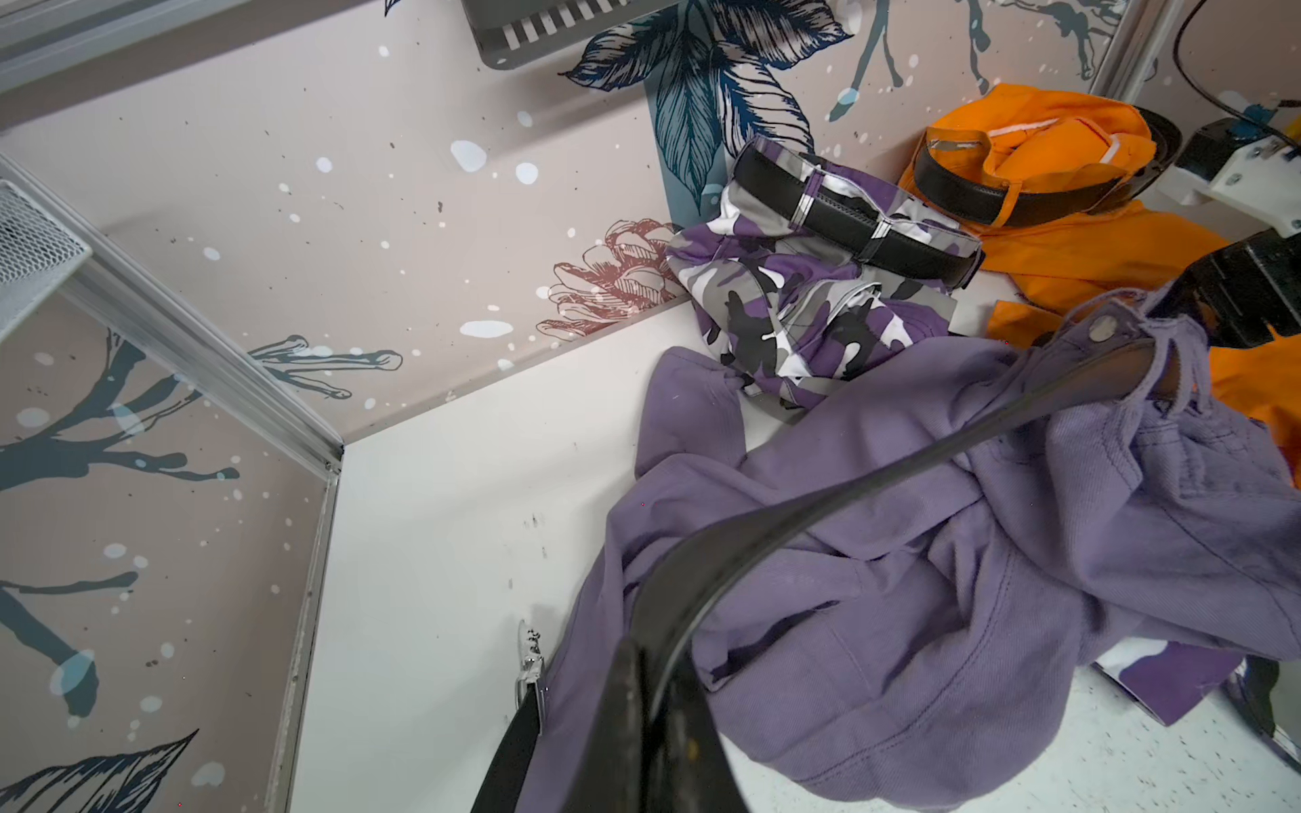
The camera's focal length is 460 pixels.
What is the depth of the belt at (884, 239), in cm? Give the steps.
Actual size ≈ 27.5 cm
Edge pixels: (734, 169), (969, 279)
Size in the image = √((969 − 734)² + (279 − 169)²) = 259 px
Depth = focal length × actual size / size in the image = 460 × 27.5 / 259 = 48.8 cm
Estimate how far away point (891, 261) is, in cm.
47.0
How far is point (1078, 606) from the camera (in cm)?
27.8
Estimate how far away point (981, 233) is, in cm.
53.0
